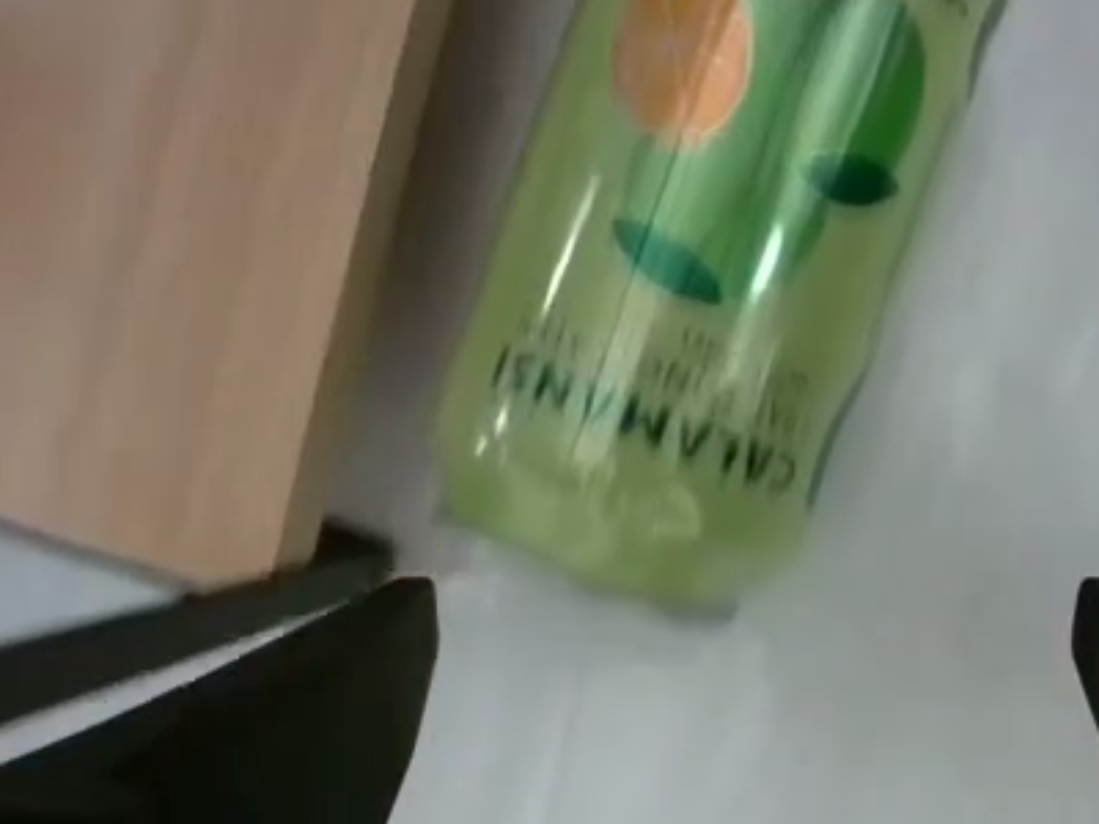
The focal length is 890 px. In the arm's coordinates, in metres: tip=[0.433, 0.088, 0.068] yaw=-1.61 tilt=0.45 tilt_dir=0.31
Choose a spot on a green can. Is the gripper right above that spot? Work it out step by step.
Green can: at (699, 259)
Spot straight below the gripper: (775, 579)
Error right in the image ≈ -0.006 m
Error up in the image ≈ 0.046 m
Image right, in the arm's axes = (cos(yaw), sin(yaw)) = (cos(-1.61), sin(-1.61)) = (-0.039, -0.999)
Image up, in the arm's axes = (-sin(yaw), cos(yaw)) = (0.999, -0.039)
Move = error right × image right + error up × image up = -0.006 × (-0.039, -0.999) + 0.046 × (0.999, -0.039) = (0.046, 0.004) m
Target = tip + move = (0.433, 0.088) + (0.046, 0.004) = (0.479, 0.092) m
Distance to move = √(0.046² + 0.004²) = 0.046 m
Lined up (within 0.02 m)? 0.046 ≥ 0.02, so no
